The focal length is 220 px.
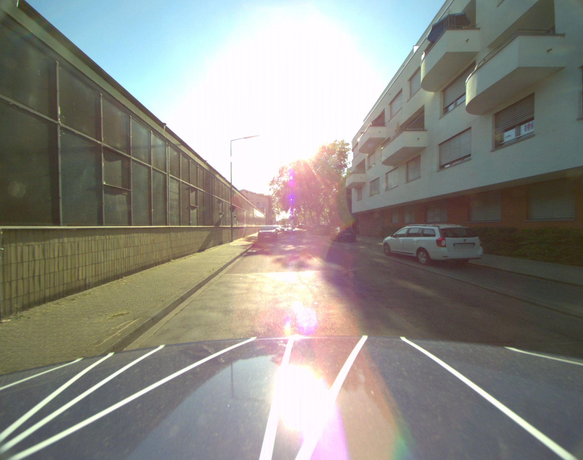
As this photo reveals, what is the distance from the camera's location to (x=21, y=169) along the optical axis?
3.46 m

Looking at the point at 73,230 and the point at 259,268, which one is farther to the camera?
the point at 259,268

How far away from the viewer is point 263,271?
7791 mm

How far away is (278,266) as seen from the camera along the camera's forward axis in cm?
863

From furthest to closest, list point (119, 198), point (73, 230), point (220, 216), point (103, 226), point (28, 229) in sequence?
point (220, 216)
point (119, 198)
point (103, 226)
point (73, 230)
point (28, 229)

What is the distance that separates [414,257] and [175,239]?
10.0 meters

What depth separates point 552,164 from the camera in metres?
6.93

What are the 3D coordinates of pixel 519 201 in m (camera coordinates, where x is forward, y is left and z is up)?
(9.37, -9.95, 1.26)

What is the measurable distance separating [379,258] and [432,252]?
2170mm

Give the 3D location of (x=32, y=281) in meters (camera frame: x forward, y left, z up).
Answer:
(3.55, 4.23, -0.85)

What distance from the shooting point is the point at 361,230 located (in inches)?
1206

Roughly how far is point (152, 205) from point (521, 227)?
45.6 ft

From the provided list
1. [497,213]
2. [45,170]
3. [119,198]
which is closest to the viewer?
[45,170]

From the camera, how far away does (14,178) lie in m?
3.42

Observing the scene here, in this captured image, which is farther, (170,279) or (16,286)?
(170,279)

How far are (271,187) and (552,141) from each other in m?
44.9

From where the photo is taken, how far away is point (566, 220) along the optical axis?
7761 mm

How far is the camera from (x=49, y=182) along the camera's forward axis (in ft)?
12.9

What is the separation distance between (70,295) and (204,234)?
7471 millimetres

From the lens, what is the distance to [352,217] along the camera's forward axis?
3437 centimetres

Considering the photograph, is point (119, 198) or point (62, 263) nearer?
point (62, 263)

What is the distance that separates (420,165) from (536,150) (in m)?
6.98

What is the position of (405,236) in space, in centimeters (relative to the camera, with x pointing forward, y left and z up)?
(930, -493, -27)
